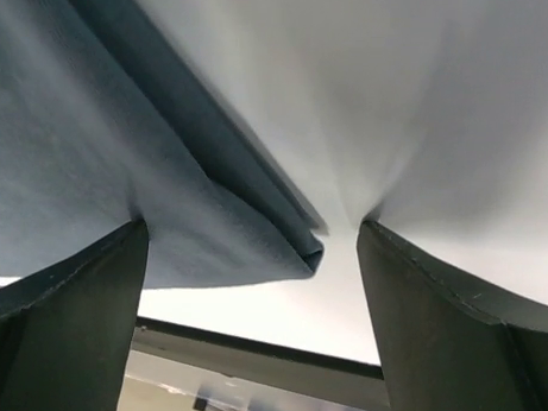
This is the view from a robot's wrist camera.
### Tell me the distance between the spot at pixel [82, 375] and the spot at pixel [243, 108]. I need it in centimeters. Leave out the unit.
7.0

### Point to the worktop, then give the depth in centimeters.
[428, 50], 8.7cm

